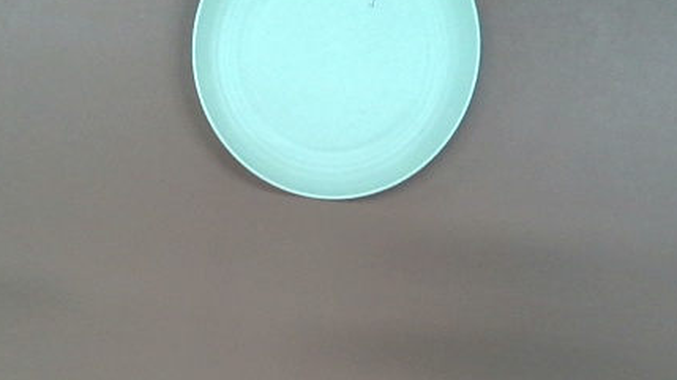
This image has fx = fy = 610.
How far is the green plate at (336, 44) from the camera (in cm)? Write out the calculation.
True size ~ 22.9 cm
Edge pixels: (191, 47), (480, 47)
Size in the image = 480 - 191 = 289 px
Distance from the camera = focal length * true size / size in the image = 610 * 22.9 / 289 = 48.3 cm
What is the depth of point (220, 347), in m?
0.576
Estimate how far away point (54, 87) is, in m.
0.505
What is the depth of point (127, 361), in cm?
58.0
